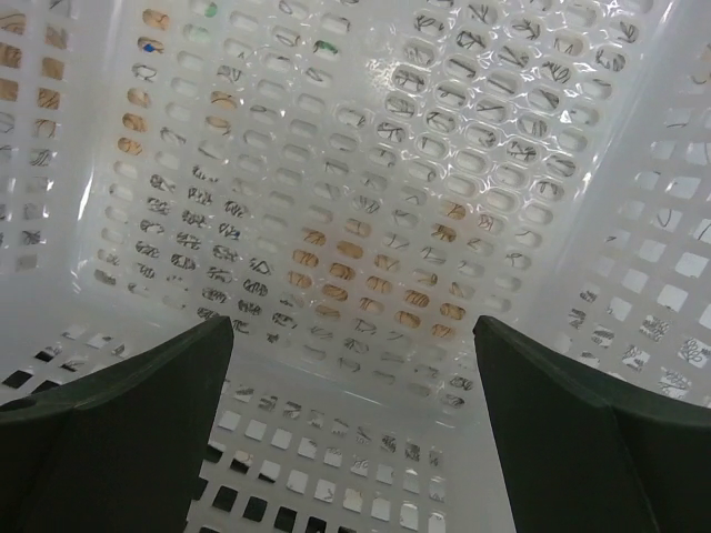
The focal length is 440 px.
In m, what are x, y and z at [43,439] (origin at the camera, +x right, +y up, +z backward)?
(-0.044, -0.024, -0.061)

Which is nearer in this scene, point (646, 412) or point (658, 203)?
point (646, 412)

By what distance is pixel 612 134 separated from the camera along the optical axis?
15.7 cm

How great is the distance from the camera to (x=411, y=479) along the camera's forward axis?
20.0 cm

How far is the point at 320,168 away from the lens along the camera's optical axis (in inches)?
6.66

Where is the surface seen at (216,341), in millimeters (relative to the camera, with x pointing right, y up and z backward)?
(-43, -22, -134)

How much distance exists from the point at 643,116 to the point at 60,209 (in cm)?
23.5

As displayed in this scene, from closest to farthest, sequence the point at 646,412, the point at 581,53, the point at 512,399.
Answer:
1. the point at 646,412
2. the point at 512,399
3. the point at 581,53

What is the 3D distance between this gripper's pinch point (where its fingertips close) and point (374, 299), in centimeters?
3.4

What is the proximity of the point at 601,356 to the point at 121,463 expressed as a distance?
17.5 cm

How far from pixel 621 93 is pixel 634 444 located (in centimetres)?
13.7

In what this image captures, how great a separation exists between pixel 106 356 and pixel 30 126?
10.4 cm

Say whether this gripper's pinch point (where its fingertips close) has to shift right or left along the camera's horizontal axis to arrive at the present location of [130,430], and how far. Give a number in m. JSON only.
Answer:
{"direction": "left", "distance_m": 0.043}

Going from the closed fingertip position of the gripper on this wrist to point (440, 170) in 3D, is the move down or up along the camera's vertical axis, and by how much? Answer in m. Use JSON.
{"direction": "up", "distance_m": 0.057}

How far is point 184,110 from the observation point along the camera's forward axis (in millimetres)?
171

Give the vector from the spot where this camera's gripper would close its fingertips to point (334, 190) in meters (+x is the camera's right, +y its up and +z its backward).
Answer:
(-0.007, 0.051, -0.022)

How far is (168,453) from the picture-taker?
10.1cm

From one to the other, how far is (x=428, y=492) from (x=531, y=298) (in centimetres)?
9.8

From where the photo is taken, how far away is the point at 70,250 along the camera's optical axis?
0.627 ft

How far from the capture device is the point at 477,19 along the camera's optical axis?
15.2cm

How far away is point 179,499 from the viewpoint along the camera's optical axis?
0.108m

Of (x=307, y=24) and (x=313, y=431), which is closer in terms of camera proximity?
(x=307, y=24)

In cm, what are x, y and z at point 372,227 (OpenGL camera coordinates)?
(0.7, 1.7, -17.3)

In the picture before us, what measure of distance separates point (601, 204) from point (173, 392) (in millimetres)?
158

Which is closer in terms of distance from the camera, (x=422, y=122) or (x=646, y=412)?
(x=646, y=412)

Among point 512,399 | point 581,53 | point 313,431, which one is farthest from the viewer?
point 313,431

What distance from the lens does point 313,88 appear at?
0.163 m
